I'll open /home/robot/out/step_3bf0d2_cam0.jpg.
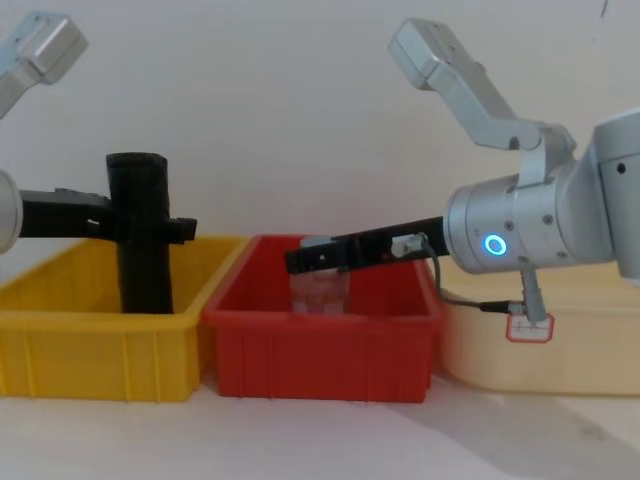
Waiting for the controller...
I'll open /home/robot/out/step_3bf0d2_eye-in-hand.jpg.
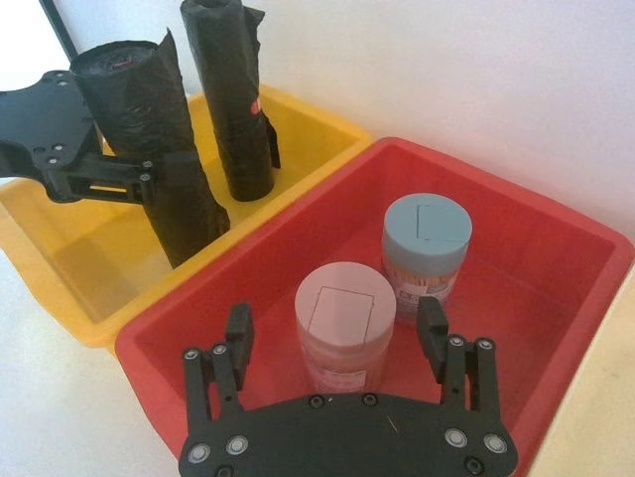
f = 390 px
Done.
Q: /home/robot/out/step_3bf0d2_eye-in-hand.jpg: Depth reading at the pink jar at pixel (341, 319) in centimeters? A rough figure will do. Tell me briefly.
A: The camera is 18 centimeters from the pink jar at pixel (341, 319).
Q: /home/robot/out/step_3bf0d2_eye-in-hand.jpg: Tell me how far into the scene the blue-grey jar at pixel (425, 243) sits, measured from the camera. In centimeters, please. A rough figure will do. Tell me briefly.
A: Looks like 21 centimeters.
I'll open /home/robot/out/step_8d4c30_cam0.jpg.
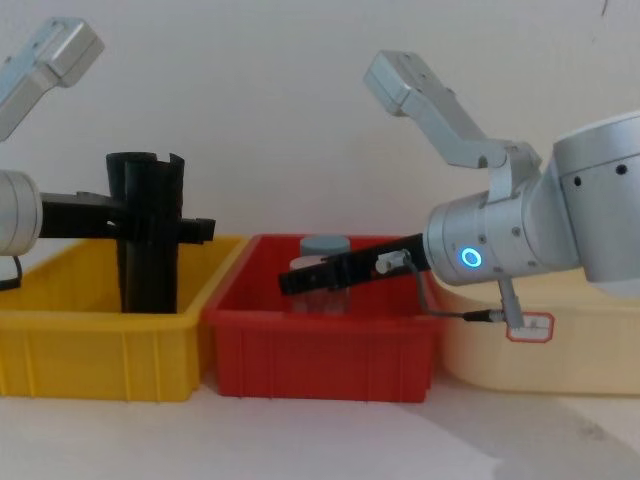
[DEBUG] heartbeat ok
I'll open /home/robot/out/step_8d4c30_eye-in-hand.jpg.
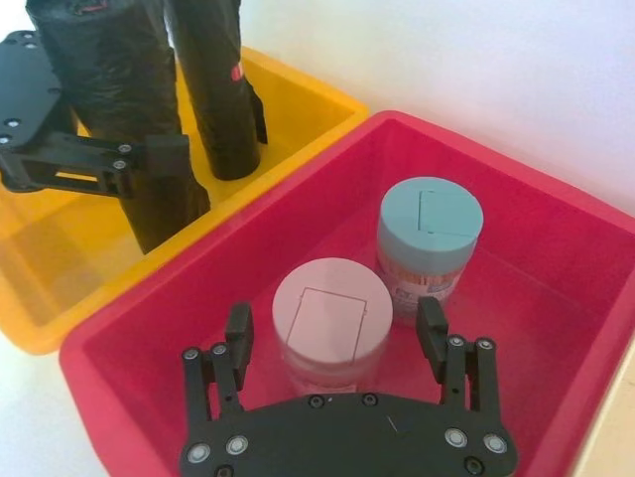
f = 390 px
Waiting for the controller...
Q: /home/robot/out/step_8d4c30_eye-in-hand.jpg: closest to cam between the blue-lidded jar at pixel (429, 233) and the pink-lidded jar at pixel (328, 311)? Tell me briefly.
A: The pink-lidded jar is closer.
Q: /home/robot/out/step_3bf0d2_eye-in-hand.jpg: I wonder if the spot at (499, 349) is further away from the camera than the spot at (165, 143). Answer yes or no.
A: Yes
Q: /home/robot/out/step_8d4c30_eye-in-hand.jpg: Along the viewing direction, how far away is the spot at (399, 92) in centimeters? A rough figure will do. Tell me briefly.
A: Roughly 30 centimeters.
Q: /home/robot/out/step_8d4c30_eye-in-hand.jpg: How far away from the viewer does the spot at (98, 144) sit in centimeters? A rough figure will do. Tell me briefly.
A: The depth is 16 centimeters.
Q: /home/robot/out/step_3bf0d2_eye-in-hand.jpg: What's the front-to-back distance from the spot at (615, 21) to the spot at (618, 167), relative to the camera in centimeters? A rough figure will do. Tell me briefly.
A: by 4 centimeters
